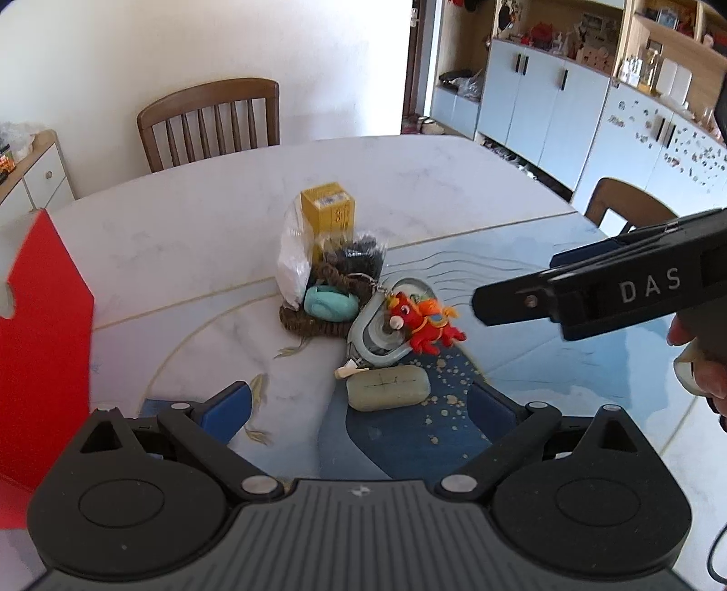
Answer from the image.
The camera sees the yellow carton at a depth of 236 mm.
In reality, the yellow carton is 39 mm wide.
